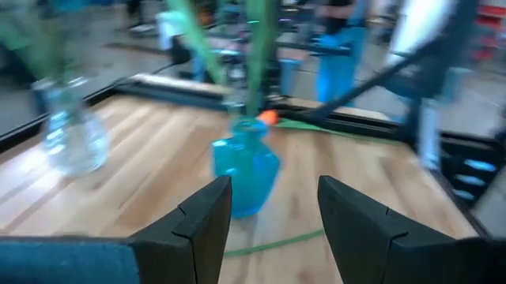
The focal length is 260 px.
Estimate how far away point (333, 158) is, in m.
0.51
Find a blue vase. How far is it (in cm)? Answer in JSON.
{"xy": [247, 161], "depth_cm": 29.8}
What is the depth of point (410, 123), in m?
0.59
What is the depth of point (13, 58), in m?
2.65
